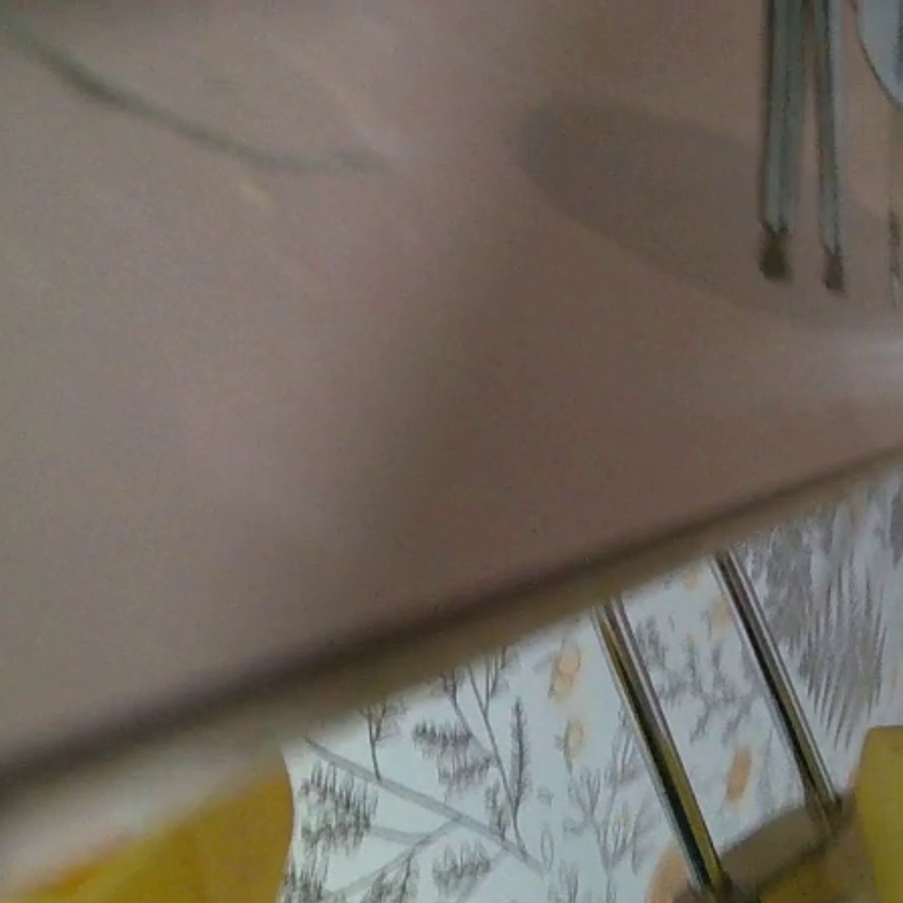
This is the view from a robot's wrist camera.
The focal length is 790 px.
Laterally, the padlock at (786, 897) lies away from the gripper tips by 1 inch right.
